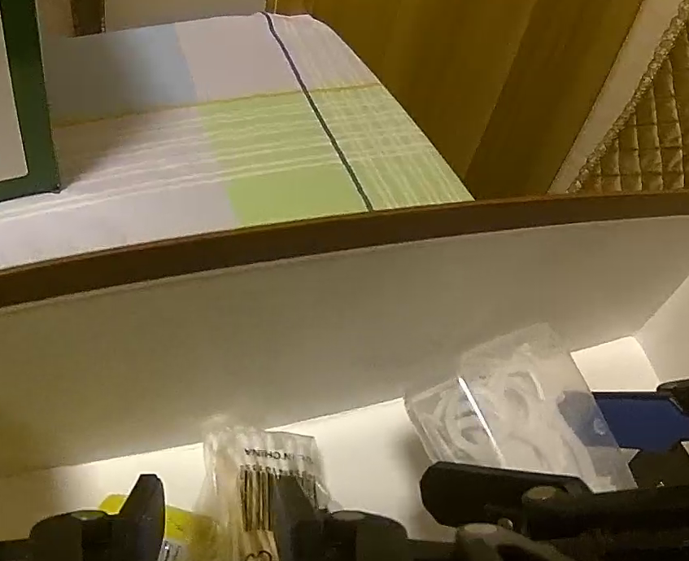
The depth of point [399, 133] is 39 centimetres.
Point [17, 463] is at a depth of 19 centimetres.
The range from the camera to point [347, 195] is 34 centimetres.
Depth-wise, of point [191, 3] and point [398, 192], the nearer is point [398, 192].
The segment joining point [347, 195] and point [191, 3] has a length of 98 centimetres.
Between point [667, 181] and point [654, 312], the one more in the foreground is point [654, 312].
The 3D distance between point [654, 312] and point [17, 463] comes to 32 centimetres.
